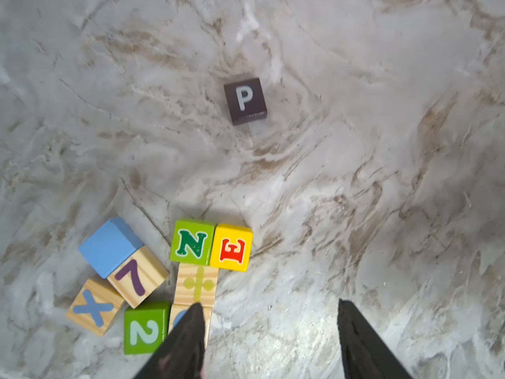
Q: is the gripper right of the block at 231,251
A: yes
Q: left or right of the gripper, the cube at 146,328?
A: left
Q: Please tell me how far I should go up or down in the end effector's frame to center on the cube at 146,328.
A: down by 8.6 cm
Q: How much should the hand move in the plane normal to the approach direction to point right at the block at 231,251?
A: left by 3.2 cm; down by 4.3 cm
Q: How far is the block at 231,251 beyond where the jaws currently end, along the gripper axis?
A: 7.9 cm
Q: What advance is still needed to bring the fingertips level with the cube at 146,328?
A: 5.1 cm
